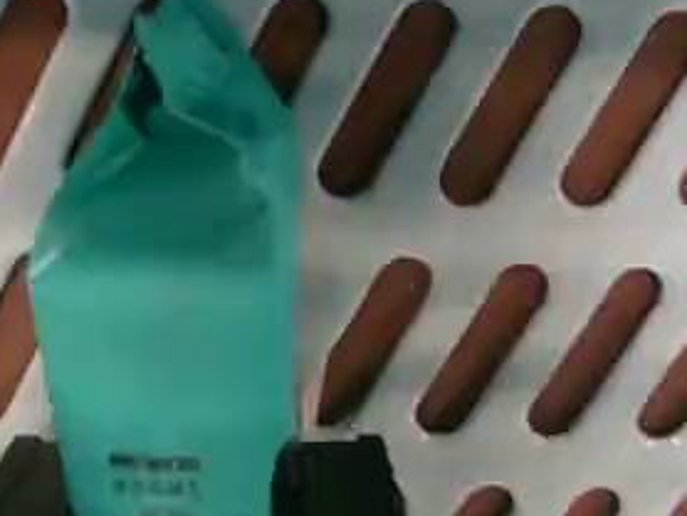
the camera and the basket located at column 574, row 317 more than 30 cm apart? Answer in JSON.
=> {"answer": false}
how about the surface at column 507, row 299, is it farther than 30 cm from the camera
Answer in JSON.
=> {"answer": false}
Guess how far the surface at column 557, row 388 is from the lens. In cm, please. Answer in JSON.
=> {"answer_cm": 19.2}
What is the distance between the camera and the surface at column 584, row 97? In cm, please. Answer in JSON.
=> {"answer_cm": 17.0}
